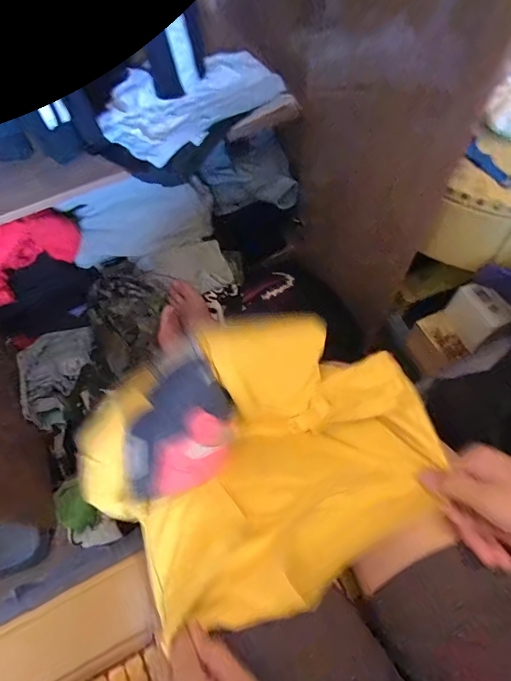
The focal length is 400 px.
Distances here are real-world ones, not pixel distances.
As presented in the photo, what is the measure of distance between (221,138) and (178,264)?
29.6 centimetres

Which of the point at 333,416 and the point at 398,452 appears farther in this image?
the point at 333,416

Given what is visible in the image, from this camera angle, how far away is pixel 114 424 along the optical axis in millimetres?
429

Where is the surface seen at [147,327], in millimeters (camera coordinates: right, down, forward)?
(-243, -30, 899)

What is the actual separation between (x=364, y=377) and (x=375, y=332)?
48.8cm

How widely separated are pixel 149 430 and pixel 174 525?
97 mm

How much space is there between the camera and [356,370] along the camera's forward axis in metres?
0.456

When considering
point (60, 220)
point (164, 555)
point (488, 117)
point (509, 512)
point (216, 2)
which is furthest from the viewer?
point (216, 2)

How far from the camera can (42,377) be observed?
95.7cm

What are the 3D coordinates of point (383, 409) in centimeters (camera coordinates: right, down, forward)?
(13.6, 7.4, 42.6)

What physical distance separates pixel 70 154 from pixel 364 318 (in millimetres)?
684

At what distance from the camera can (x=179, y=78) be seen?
66.0 cm

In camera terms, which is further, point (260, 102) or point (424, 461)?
point (260, 102)

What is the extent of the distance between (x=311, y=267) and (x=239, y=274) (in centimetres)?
19.9

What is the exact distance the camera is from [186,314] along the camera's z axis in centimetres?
92.7

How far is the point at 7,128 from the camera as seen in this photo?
0.649 metres

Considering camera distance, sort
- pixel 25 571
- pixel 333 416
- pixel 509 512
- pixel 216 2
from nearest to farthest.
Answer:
pixel 509 512, pixel 333 416, pixel 25 571, pixel 216 2

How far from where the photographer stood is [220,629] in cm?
33.1

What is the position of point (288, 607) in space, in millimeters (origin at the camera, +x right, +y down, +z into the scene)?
(27, 217, 324)

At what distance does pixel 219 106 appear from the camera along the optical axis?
0.831m

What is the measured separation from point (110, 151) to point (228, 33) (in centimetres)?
67.7

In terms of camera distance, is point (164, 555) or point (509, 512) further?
point (164, 555)

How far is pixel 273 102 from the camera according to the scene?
2.754 ft
